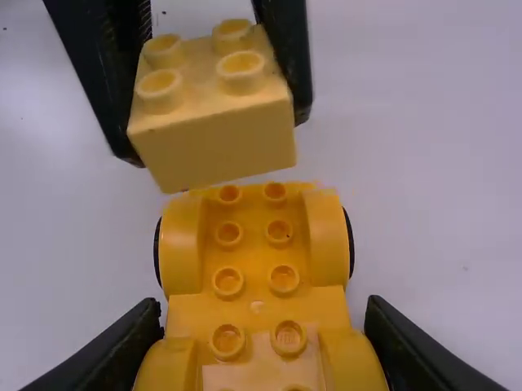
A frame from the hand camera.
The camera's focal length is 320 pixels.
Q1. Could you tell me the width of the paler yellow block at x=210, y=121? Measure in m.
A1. Best guess: 0.033 meters.

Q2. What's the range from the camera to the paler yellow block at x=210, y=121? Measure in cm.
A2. Its depth is about 6.4 centimeters.

